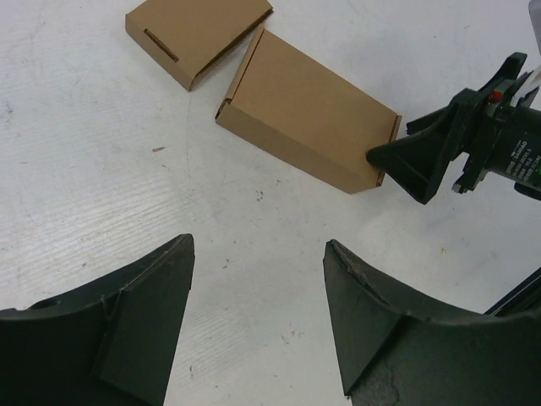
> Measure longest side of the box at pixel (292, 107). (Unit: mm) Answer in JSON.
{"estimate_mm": 156}
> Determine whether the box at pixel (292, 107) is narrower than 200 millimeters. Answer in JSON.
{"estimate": true}
